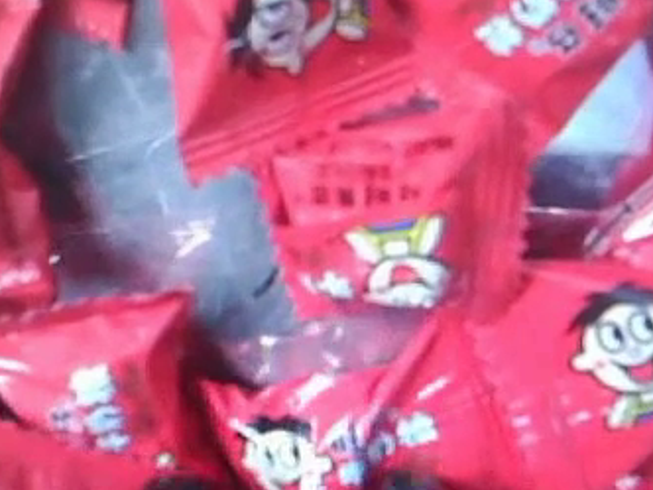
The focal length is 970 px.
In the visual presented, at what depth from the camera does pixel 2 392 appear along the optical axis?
0.115 meters

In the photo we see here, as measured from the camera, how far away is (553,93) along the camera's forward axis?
11.4cm

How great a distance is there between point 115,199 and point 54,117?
0.012 metres

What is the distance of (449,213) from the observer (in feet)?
0.327

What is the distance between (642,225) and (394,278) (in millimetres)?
33

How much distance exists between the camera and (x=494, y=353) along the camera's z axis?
0.116 meters

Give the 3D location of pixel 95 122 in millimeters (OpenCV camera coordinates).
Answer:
(-28, -15, 119)

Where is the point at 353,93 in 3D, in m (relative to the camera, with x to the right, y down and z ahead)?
(0.003, -0.017, 0.110)

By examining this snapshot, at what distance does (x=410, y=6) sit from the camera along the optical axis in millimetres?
109

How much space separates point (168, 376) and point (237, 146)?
0.098 ft

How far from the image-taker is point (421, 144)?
3.94 inches

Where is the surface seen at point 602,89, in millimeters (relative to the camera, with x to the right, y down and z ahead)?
(33, -19, 119)

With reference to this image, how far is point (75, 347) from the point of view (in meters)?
0.113

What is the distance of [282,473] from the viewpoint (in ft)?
0.383

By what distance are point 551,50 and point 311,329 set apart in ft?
0.149

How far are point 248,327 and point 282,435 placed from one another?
0.056 feet

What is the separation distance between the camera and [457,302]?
10.8 cm

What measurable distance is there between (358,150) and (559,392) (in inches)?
1.52
